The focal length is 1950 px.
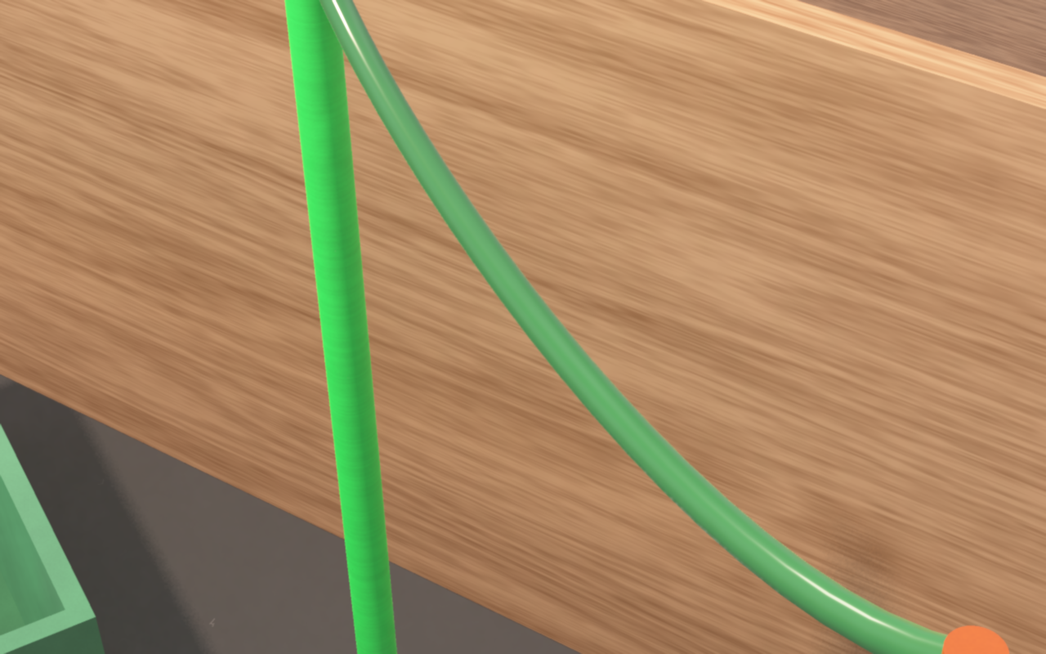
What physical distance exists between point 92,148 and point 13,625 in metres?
0.294

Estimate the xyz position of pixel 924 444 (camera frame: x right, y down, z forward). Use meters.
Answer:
(0.184, 0.054, 0.892)

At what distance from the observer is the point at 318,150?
643 millimetres

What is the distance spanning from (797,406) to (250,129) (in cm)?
32.4

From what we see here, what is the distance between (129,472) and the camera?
103.5 centimetres

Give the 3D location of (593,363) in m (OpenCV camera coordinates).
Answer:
(0.018, 0.009, 0.507)

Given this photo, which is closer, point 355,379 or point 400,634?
point 355,379

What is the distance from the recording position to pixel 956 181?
794 millimetres

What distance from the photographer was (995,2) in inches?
106.90

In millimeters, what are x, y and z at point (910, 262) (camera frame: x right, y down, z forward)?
(166, -27, 833)

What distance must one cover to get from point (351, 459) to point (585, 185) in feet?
0.748

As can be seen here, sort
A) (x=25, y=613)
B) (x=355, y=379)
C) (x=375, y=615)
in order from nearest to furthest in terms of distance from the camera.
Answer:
1. (x=355, y=379)
2. (x=375, y=615)
3. (x=25, y=613)

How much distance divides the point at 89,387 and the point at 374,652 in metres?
0.516

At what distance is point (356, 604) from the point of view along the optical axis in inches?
31.53

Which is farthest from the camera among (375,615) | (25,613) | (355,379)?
(25,613)

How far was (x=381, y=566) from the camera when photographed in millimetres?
785

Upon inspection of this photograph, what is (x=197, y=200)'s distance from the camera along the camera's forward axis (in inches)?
42.79

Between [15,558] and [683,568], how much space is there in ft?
1.175

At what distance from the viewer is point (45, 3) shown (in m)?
1.056

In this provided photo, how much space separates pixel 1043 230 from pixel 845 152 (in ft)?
0.289

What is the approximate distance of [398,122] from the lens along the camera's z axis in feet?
1.864

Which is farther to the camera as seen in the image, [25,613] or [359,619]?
[25,613]

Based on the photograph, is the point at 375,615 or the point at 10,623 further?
the point at 10,623
